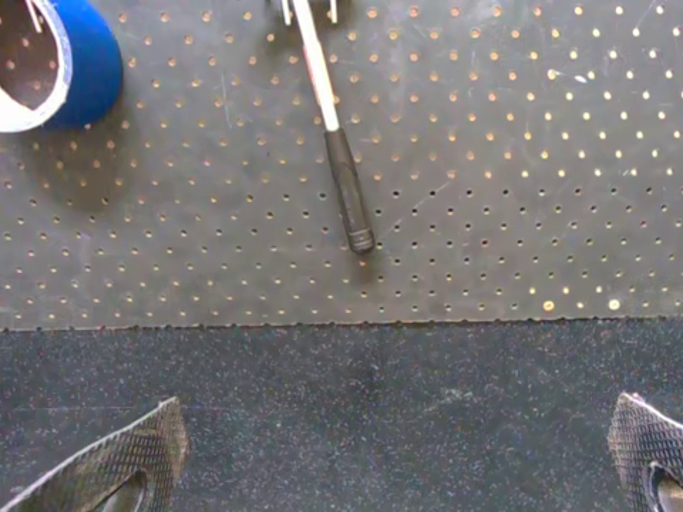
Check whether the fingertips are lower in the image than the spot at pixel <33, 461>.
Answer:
No.
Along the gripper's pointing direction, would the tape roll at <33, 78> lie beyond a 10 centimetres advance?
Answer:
Yes.
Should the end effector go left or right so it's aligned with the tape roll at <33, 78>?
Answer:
left
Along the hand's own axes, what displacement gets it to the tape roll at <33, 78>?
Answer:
24.1 centimetres to the left / 3.6 centimetres up / 24.2 centimetres forward.
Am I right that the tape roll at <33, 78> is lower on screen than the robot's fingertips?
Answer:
No.
